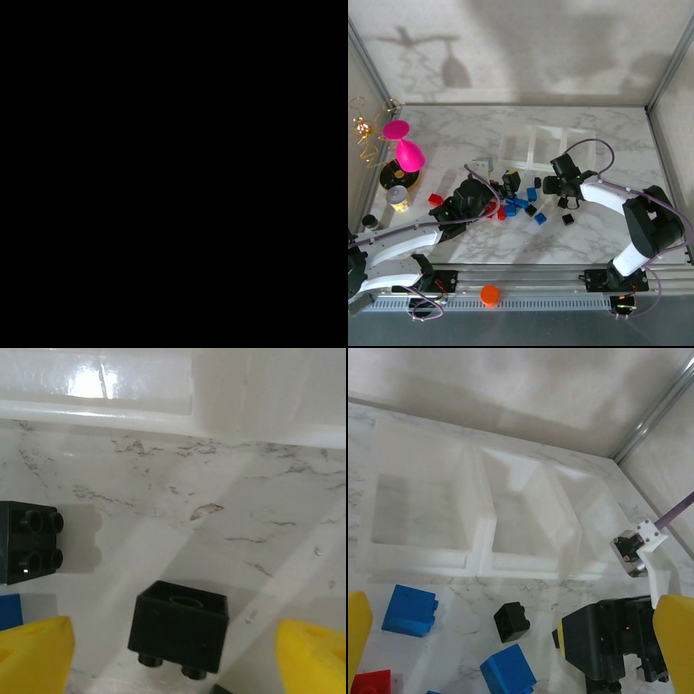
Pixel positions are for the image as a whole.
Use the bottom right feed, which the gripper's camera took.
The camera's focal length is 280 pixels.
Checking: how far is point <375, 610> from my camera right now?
26.3 centimeters
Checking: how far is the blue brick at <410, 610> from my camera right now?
24.7 centimeters
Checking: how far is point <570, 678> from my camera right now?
31.0 centimeters
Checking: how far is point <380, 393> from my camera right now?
48.1 centimeters
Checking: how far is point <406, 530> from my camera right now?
33.5 centimeters
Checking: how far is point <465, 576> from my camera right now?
30.3 centimeters
